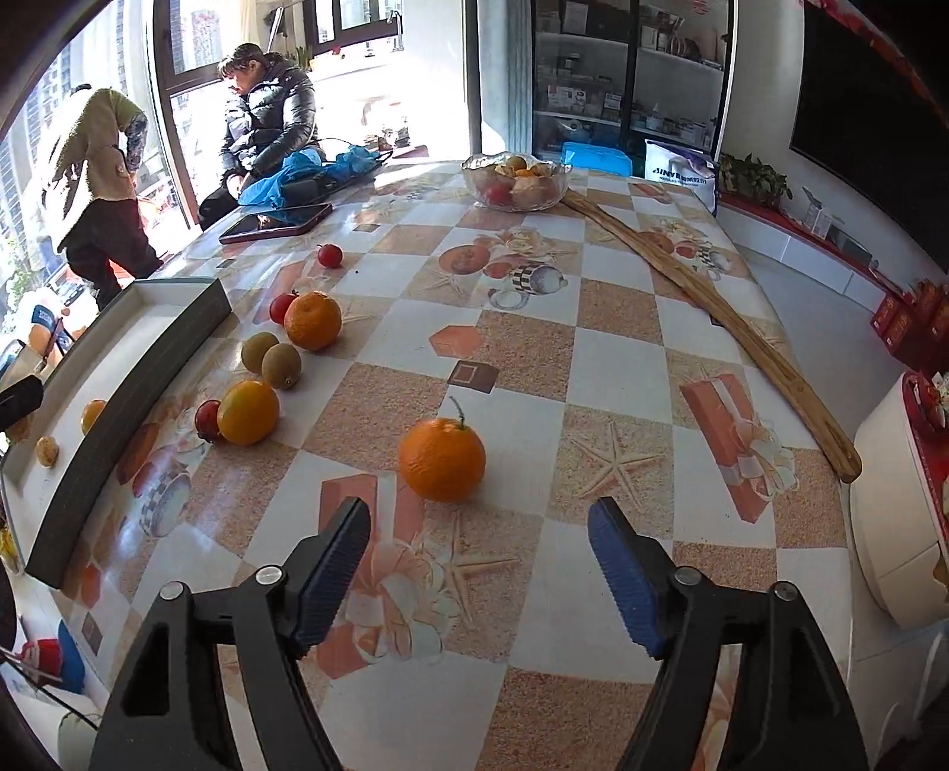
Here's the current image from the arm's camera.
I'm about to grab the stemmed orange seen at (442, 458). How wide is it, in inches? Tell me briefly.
roughly 1.3 inches

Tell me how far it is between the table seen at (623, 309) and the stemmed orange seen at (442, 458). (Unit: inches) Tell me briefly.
Estimated: 7.1 inches.

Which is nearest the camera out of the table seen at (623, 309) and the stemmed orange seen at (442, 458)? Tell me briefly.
Should be the stemmed orange.

